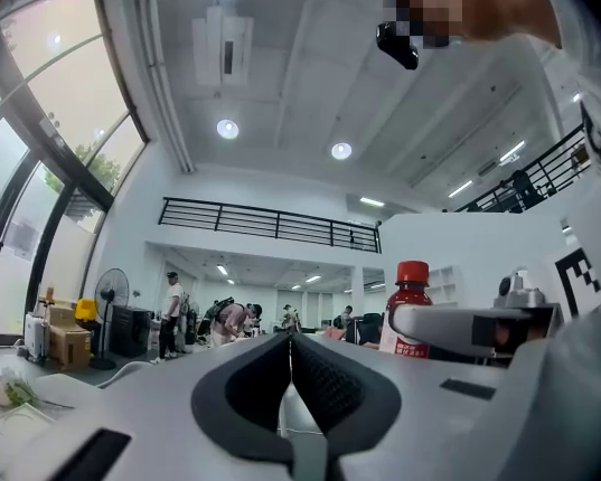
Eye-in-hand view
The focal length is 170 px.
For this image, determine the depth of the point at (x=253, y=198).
4.31 meters

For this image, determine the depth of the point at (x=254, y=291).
7.06 meters

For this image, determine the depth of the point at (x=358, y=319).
2.75 meters

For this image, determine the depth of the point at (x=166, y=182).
3.54 meters

